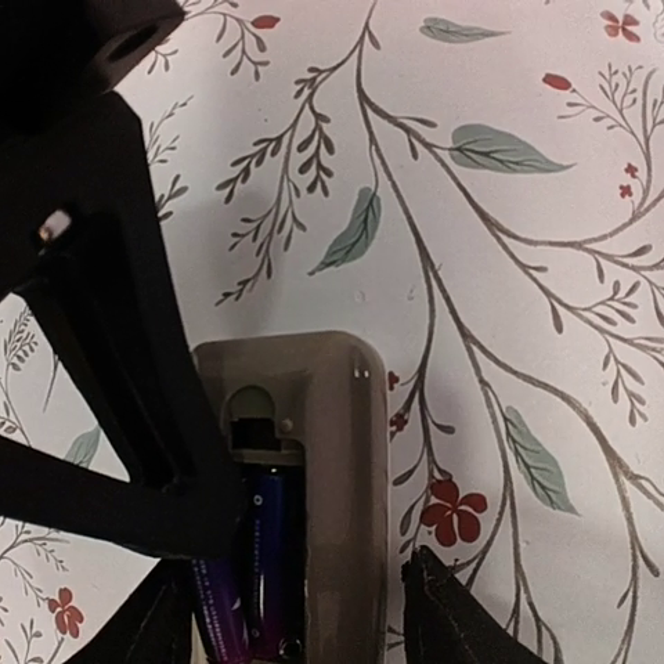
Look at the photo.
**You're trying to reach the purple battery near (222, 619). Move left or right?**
left

